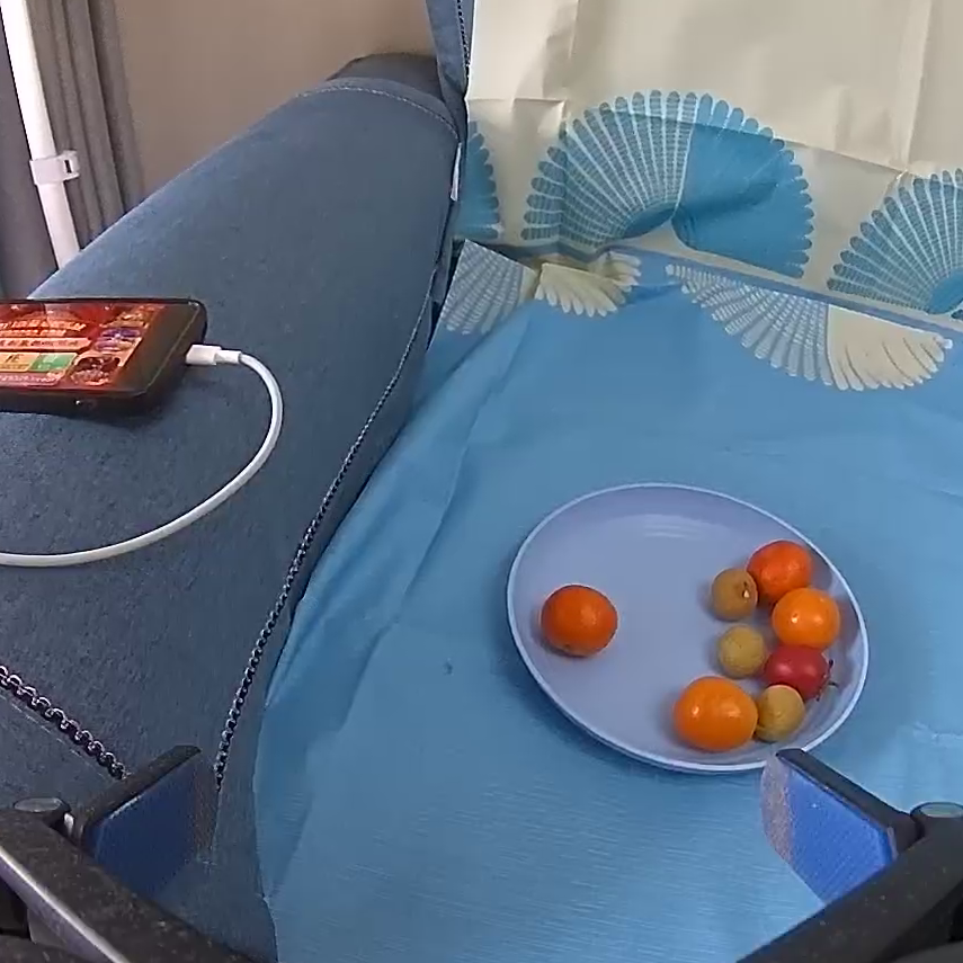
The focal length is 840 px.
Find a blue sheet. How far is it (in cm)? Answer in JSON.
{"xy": [446, 835], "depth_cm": 35.2}
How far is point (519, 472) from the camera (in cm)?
52.3
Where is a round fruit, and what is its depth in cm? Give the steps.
Location: (577, 621)
Edges: (540, 620), (616, 620)
Size in pixels = 616 - 540 = 76 px
Physical size ~ 3.8 cm
Depth = focal length * physical size / size in pixels = 840 * 3.8 / 76 = 42.0 cm
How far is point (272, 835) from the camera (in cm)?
34.4
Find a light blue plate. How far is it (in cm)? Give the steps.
Location: (652, 545)
Edges: (512, 563), (859, 693)
Size in pixels = sqrt((859 - 512)**2 + (693 - 563)**2) = 371 px
Physical size ~ 19.4 cm
Depth = focal length * physical size / size in pixels = 840 * 19.4 / 371 = 43.9 cm
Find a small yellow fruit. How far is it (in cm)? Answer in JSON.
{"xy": [740, 647], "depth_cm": 41.4}
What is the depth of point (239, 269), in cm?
40.3
